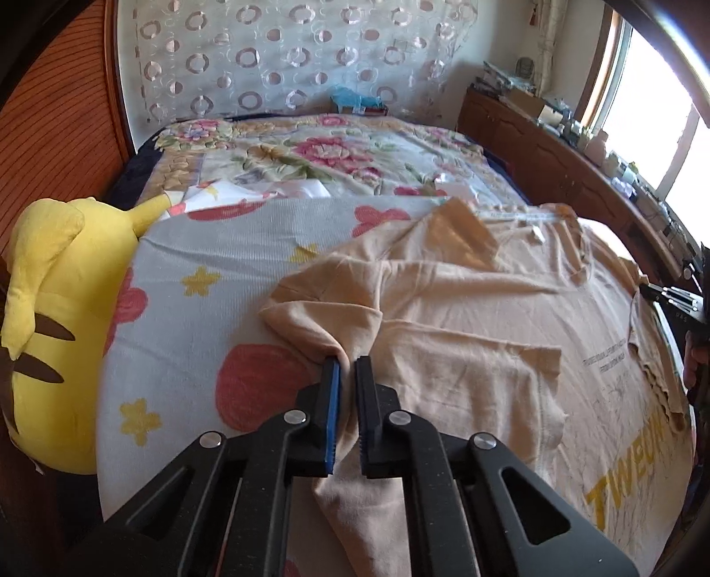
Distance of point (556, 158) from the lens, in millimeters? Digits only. 1005
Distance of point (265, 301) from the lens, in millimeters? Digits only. 145
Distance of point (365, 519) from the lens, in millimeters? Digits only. 83
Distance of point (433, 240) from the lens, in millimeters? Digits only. 179
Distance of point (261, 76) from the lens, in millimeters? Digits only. 1191
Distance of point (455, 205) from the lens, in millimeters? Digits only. 194
